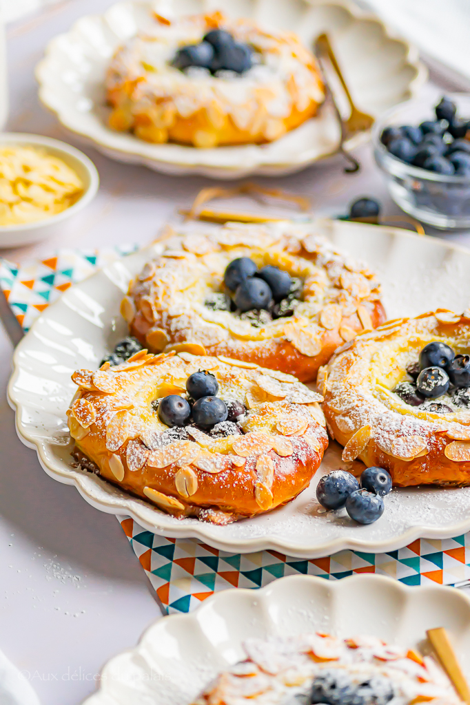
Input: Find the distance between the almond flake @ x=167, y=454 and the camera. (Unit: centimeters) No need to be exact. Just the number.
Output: 39
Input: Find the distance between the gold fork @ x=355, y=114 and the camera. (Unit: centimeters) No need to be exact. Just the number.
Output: 61
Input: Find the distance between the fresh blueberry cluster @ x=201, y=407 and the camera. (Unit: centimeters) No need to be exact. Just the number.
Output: 40
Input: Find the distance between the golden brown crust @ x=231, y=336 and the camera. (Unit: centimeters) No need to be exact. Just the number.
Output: 45
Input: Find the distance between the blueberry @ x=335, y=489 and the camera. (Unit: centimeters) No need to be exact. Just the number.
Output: 39
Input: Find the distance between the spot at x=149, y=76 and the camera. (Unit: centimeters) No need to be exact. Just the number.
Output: 60
